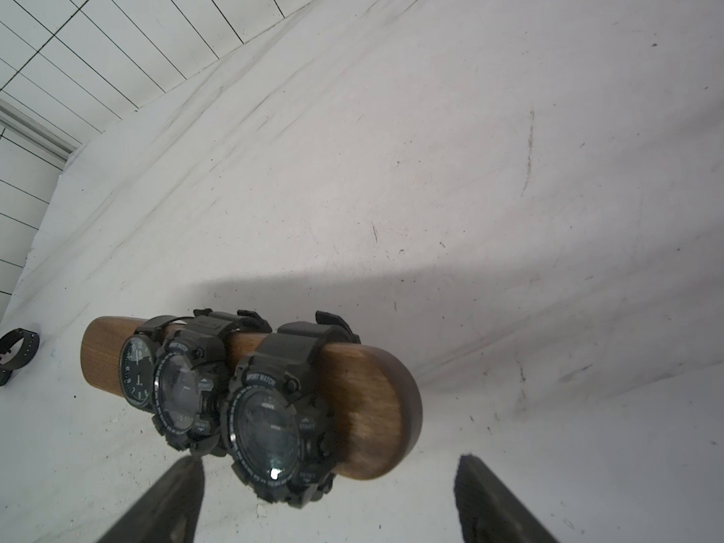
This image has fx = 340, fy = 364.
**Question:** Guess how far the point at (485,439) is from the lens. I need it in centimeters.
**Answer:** 16.4 centimeters.

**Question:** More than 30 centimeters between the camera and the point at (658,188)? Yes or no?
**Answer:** No.

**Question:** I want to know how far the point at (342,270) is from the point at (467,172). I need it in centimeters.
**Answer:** 9.8 centimeters.

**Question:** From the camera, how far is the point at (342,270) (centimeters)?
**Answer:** 24.0 centimeters.

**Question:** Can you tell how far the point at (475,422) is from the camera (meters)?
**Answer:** 0.168 meters.

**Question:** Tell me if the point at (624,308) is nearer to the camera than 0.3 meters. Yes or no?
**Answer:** Yes.

